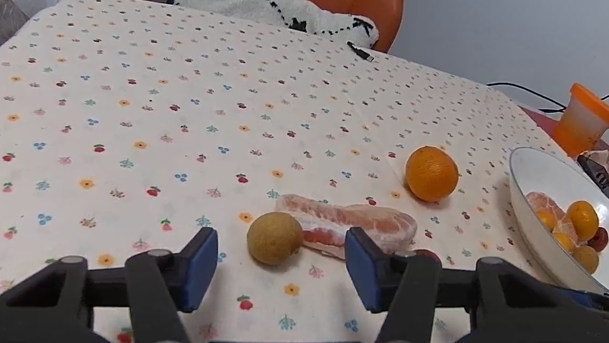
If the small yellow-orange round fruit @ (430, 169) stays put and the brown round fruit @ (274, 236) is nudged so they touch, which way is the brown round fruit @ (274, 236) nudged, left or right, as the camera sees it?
Right.
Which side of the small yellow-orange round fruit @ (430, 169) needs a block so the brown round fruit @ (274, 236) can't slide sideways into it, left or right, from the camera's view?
Left.
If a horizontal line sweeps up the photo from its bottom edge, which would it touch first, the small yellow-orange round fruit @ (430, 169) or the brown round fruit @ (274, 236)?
The brown round fruit.
